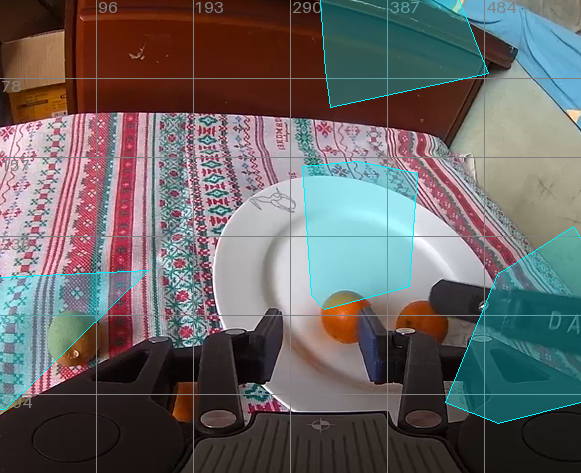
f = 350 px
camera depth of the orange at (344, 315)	18.1 centimeters
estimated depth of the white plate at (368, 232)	26.4 centimeters
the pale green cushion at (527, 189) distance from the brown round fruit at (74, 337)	42.5 centimeters
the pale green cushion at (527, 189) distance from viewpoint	32.5 centimeters
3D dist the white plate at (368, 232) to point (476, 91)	28.7 centimeters
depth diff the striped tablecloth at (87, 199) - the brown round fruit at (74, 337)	8.7 centimeters
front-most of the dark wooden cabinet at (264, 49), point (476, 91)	the dark wooden cabinet at (264, 49)
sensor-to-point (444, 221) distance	30.7 centimeters
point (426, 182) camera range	34.2 centimeters
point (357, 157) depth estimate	33.8 centimeters
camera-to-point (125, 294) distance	18.5 centimeters
